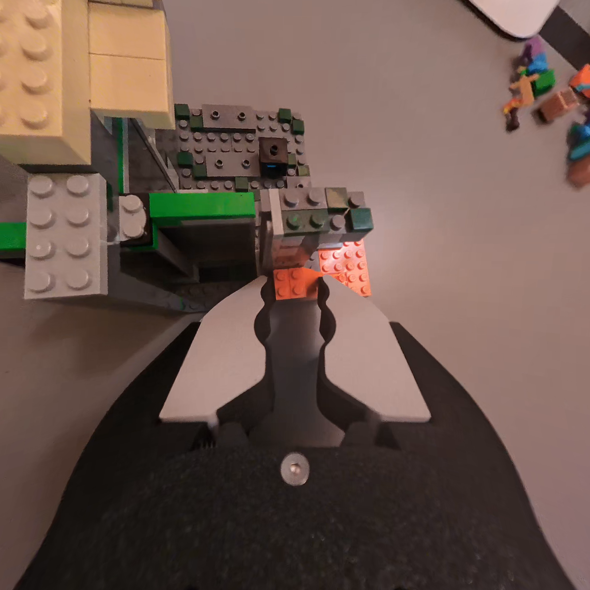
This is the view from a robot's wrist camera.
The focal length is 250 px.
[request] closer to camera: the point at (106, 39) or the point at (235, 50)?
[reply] Looks like the point at (106, 39).
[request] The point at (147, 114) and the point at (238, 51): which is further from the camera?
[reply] That's the point at (238, 51).
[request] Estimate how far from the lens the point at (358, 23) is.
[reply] I'd estimate 192 millimetres.
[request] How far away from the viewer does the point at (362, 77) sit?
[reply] The camera is 186 millimetres from the point at (362, 77).
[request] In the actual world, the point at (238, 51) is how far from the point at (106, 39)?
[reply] Roughly 149 millimetres in a straight line.
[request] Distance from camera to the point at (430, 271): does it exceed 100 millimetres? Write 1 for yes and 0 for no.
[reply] 1
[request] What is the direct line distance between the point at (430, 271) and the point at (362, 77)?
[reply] Around 155 millimetres, point to point.
